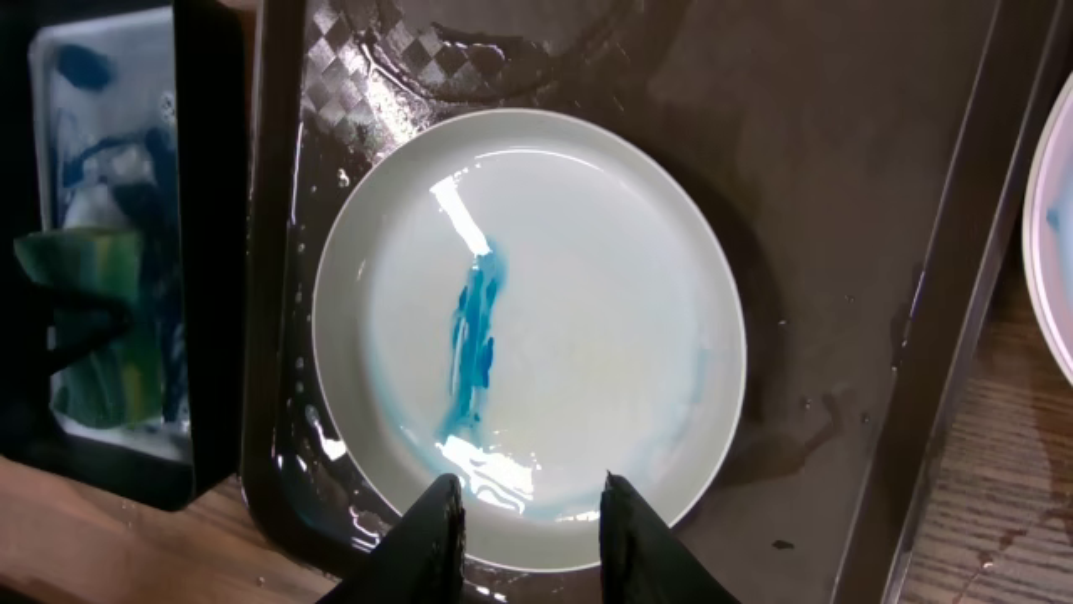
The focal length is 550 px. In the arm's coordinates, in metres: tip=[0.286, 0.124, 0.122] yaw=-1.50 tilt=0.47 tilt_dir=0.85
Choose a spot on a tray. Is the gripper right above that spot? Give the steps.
Tray: at (839, 166)
Going straight down, the gripper lands at: (644, 359)
Gap right in the picture ≈ 0.064 m
Gap up in the picture ≈ 0.073 m
Picture right, in the arm's axes = (cos(yaw), sin(yaw)) = (cos(-1.50), sin(-1.50)) = (0.071, -0.997)
Picture up, in the arm's axes = (-sin(yaw), cos(yaw)) = (0.997, 0.071)
Move = gap right · picture right + gap up · picture up = 0.064 · (0.071, -0.997) + 0.073 · (0.997, 0.071) = (0.077, -0.059) m
Target = tip + move = (0.286, 0.124) + (0.077, -0.059) = (0.363, 0.065) m
Distance to move = √(0.077² + (-0.059)²) = 0.097 m
Lined up (within 0.02 m)? 0.097 ≥ 0.02, so no
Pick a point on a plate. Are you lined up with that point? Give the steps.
Plate: at (570, 287)
Going straight down, the gripper lands at: (644, 359)
Gap right in the picture ≈ -0.031 m
Gap up in the picture ≈ 0.027 m
Picture right, in the arm's axes = (cos(yaw), sin(yaw)) = (cos(-1.50), sin(-1.50)) = (0.071, -0.997)
Picture up, in the arm's axes = (-sin(yaw), cos(yaw)) = (0.997, 0.071)
Move = gap right · picture right + gap up · picture up = -0.031 · (0.071, -0.997) + 0.027 · (0.997, 0.071) = (0.025, 0.033) m
Target = tip + move = (0.286, 0.124) + (0.025, 0.033) = (0.311, 0.157) m
Distance to move = √(0.025² + 0.033²) = 0.041 m
Lined up (within 0.02 m)? 0.041 ≥ 0.02, so no
